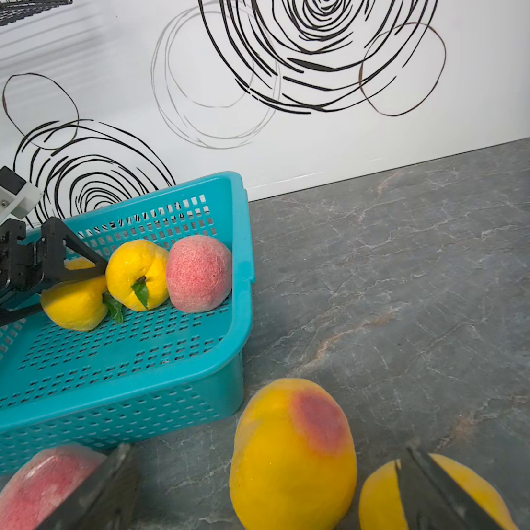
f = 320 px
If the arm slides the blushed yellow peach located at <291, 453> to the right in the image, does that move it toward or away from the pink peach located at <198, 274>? away from
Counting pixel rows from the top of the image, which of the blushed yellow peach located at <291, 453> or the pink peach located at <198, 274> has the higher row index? the blushed yellow peach
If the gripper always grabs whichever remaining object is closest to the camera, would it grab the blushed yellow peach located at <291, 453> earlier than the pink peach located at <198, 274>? yes
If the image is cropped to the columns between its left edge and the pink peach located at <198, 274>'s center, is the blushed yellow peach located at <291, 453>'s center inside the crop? no
